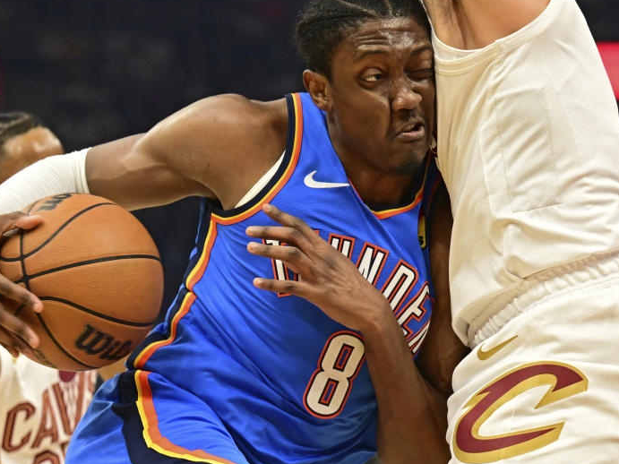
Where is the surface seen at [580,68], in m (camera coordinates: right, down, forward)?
(0.63, -0.38, 4.51)

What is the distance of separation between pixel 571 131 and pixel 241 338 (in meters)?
1.16

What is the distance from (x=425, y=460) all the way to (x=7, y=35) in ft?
81.5

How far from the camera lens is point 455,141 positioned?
4.76m

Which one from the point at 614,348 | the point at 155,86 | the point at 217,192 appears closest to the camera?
the point at 614,348

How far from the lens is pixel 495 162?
452 centimetres

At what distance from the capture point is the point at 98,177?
17.8 feet

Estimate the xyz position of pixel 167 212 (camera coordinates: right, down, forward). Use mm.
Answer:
(-2118, -288, 29253)

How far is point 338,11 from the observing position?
199 inches

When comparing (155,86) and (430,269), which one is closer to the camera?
(430,269)

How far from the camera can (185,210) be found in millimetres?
29076

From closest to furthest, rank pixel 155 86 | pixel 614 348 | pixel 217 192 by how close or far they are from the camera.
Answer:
pixel 614 348 → pixel 217 192 → pixel 155 86

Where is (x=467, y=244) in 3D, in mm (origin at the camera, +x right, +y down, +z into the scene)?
(382, 29, 4725)

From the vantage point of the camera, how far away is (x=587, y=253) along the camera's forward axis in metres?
4.39

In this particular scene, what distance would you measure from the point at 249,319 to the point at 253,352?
0.09 m

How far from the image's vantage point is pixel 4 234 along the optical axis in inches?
194

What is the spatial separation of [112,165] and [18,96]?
76.4ft

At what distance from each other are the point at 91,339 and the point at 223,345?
0.41m

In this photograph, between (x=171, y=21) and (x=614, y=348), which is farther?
(x=171, y=21)

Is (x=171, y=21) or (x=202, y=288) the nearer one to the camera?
(x=202, y=288)

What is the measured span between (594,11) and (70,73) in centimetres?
830

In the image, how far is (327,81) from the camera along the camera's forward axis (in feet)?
16.9

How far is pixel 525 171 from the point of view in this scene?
446cm
